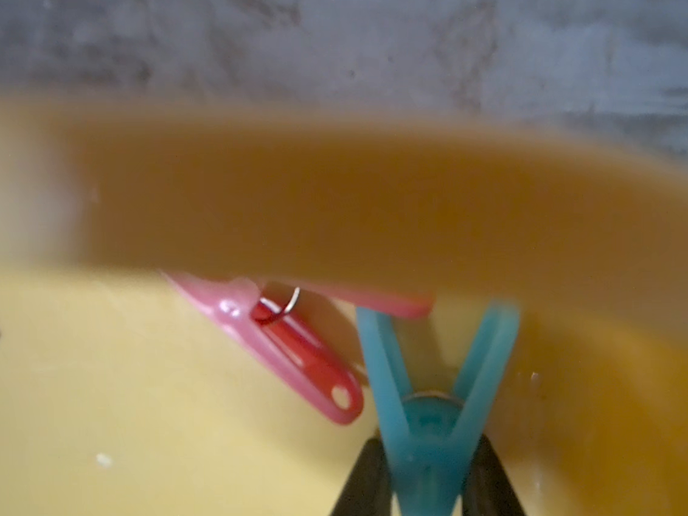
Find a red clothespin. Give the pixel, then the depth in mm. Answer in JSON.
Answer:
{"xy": [295, 355], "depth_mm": 94}

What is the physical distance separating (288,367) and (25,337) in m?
0.057

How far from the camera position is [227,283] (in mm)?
90

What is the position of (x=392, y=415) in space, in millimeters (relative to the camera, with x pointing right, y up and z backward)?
(11, -30, -87)

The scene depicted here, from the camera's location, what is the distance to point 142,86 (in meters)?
0.084

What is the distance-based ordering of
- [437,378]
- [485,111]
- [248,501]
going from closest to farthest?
[485,111] → [437,378] → [248,501]

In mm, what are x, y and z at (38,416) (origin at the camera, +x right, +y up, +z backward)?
(-68, -33, -114)

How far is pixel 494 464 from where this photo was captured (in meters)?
0.081

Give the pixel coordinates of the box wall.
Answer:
(358, 197)

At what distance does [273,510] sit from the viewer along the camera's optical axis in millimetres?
113

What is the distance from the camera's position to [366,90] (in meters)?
0.075

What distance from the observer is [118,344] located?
0.335 feet

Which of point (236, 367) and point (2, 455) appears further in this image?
point (2, 455)

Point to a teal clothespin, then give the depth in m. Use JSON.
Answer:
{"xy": [424, 431], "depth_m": 0.086}

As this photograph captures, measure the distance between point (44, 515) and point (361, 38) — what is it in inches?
5.28

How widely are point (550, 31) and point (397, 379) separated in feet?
0.232

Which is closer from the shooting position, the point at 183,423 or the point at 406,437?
the point at 406,437

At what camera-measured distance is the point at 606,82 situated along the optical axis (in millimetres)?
65

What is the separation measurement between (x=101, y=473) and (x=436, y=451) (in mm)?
84

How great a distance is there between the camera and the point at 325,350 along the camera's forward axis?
3.72 inches
